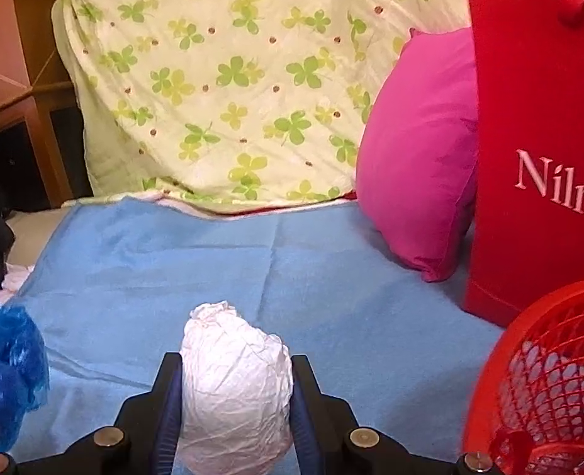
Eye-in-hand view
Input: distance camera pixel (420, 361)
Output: Somewhere near 0.347 metres.
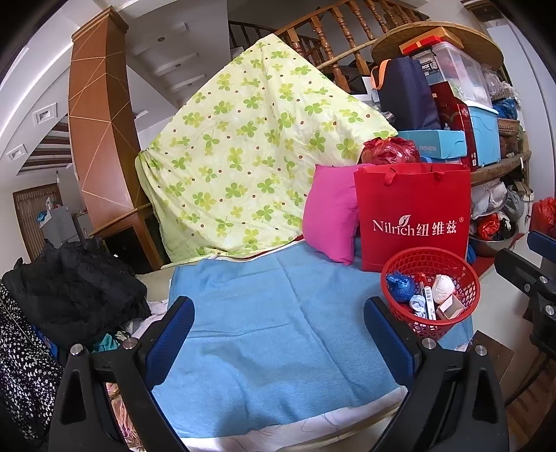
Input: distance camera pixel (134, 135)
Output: Somewhere near 1.132 metres.
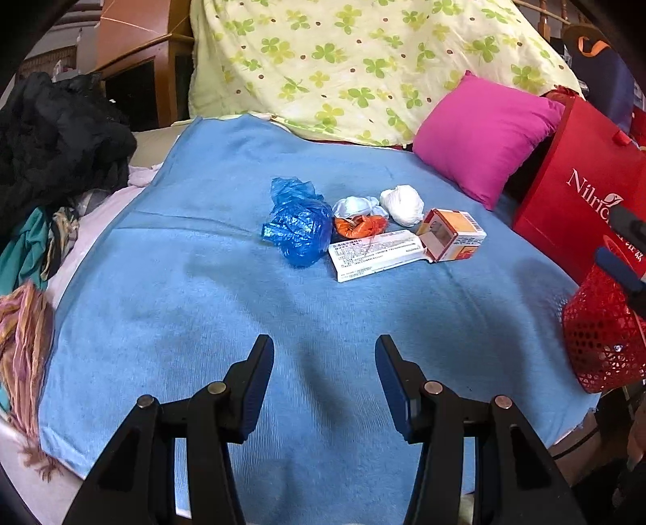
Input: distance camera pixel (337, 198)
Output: Somewhere near 0.386 metres.
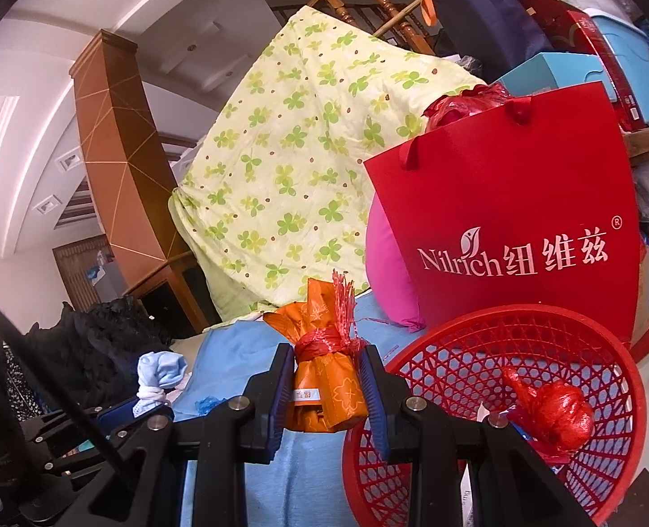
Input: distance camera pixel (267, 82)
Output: Somewhere near 1.114 metres.
